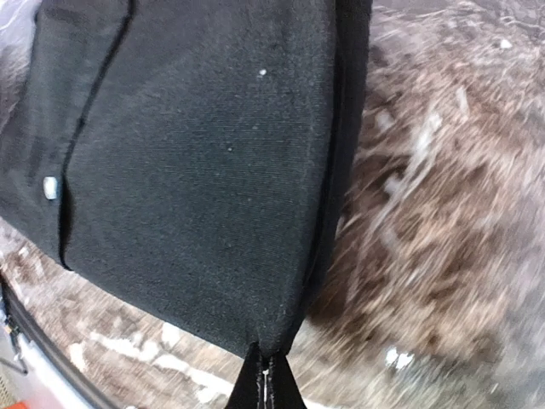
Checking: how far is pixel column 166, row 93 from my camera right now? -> about 11.8 cm
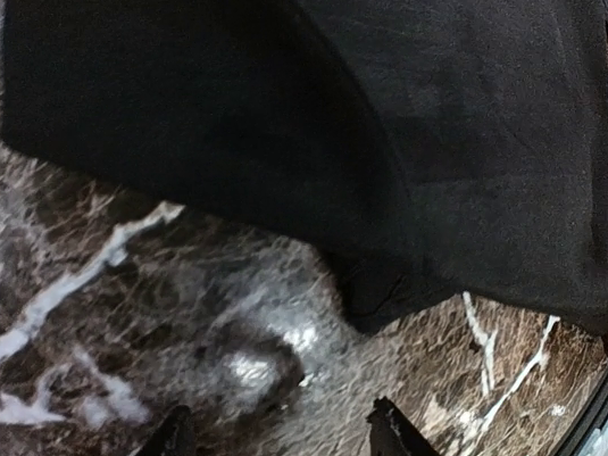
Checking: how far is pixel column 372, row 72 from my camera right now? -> about 11.9 cm
